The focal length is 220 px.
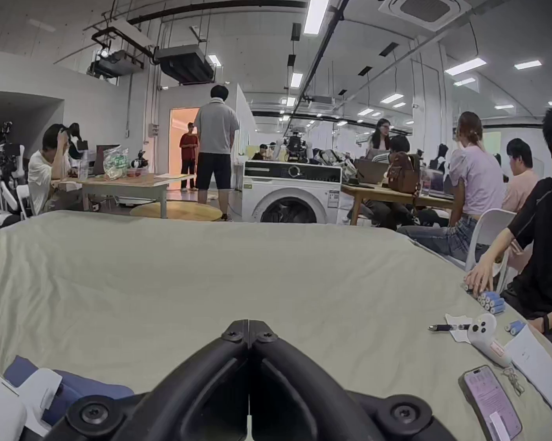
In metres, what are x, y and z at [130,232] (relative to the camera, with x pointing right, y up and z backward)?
(-0.555, -0.046, -0.734)

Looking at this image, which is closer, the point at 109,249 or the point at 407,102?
the point at 109,249

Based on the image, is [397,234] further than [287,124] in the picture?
No

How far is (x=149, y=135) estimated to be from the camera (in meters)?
5.260

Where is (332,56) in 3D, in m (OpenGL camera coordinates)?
(2.159, 5.676, -6.339)

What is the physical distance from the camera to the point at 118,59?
11.208 ft

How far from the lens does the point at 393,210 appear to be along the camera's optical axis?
77.88 inches

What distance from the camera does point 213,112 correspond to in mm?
2358

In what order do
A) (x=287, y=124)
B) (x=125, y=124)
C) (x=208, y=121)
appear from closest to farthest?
(x=208, y=121), (x=125, y=124), (x=287, y=124)

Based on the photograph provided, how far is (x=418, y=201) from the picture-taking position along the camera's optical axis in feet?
4.209

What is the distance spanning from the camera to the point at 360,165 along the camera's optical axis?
1.596m

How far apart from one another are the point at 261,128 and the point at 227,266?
7.508 metres

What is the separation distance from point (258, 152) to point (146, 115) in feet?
10.794

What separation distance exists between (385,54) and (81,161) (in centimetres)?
878.6

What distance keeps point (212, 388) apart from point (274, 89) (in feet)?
27.525

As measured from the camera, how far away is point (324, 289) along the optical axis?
0.489 meters

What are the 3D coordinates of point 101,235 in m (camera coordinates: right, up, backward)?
(-0.639, -0.055, -0.651)

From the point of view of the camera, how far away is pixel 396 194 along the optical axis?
49.94 inches

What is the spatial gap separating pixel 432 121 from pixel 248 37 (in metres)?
5.955

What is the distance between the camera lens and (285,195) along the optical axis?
51.59 inches

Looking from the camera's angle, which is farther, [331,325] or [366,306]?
[366,306]

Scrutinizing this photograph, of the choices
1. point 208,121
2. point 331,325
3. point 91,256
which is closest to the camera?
point 331,325

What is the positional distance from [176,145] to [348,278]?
21.618ft
